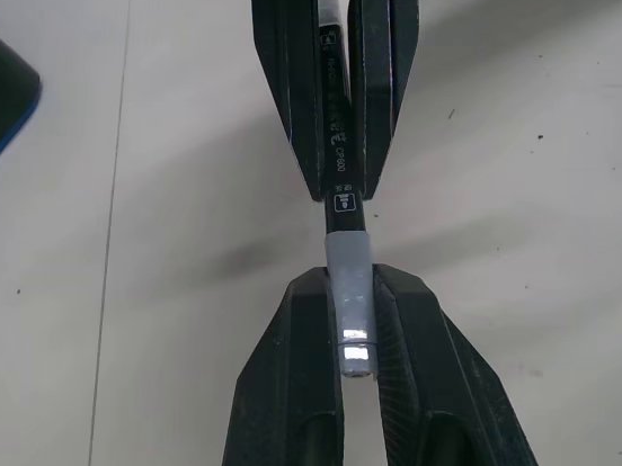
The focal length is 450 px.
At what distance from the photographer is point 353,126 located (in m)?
0.11

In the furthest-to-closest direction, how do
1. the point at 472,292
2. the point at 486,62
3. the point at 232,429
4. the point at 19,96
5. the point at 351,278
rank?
1. the point at 19,96
2. the point at 486,62
3. the point at 472,292
4. the point at 351,278
5. the point at 232,429

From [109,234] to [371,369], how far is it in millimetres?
214

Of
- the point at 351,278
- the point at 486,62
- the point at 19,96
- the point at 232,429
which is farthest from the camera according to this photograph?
the point at 19,96

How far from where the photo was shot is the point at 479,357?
68mm

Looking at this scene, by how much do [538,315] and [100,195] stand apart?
248mm

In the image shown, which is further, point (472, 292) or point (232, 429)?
point (472, 292)

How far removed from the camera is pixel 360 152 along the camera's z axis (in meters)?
0.11

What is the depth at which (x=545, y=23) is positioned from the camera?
0.654 feet

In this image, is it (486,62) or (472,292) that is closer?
(472,292)

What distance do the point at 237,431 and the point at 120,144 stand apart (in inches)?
10.74

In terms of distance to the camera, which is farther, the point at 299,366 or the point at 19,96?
the point at 19,96

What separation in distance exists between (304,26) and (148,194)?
183 mm

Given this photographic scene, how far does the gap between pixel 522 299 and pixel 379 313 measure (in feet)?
0.29

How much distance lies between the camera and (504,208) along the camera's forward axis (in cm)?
16.8

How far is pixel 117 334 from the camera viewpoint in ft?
0.71

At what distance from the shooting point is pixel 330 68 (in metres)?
0.11

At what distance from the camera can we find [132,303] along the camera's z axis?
222 mm

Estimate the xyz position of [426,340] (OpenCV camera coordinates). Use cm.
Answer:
(1.8, 1.7, 6.9)

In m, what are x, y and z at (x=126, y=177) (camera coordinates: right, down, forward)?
(-0.113, -0.034, 0.272)

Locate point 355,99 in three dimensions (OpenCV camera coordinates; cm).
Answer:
(1.1, -3.2, 10.7)

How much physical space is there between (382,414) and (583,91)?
164mm

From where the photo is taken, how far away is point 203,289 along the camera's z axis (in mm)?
207
